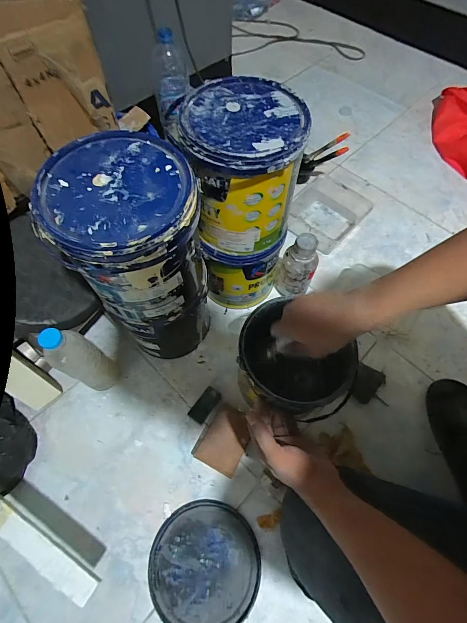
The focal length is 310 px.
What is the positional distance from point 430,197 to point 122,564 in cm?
114.3

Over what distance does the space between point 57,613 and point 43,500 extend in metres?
0.166

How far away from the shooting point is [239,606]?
1.630ft

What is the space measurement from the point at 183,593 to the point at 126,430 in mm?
280

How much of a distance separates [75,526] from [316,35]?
6.065 feet

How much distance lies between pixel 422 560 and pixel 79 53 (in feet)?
2.604

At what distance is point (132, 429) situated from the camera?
61.9 centimetres

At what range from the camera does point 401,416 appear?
2.073 feet

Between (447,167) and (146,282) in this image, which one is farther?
(447,167)

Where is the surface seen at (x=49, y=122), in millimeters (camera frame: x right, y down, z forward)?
(-290, -298, 496)

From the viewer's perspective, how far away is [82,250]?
1.077 feet

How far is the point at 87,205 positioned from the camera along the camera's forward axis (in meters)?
0.347

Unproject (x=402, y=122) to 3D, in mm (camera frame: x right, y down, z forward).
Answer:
(575, -640, 1067)

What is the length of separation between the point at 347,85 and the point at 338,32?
17.54 inches

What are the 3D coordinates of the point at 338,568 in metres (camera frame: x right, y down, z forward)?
(0.127, 0.309, 0.379)

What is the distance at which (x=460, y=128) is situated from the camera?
97.1 centimetres

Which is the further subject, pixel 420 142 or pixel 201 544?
pixel 420 142

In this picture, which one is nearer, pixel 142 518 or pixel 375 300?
pixel 375 300

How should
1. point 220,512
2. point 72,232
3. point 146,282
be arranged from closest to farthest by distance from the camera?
point 72,232, point 146,282, point 220,512

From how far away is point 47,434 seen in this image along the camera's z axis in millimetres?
616

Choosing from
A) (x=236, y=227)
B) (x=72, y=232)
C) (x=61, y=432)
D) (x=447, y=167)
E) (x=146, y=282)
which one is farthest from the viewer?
(x=447, y=167)

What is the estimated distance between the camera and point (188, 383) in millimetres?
662

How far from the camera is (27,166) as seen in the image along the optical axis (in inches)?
20.19
